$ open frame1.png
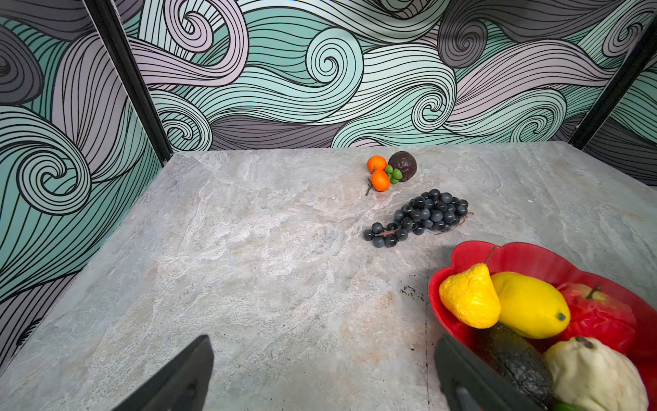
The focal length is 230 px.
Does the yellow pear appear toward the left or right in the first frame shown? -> right
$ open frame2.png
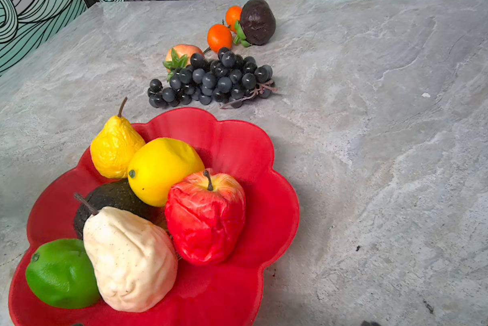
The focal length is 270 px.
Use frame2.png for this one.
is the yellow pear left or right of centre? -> left
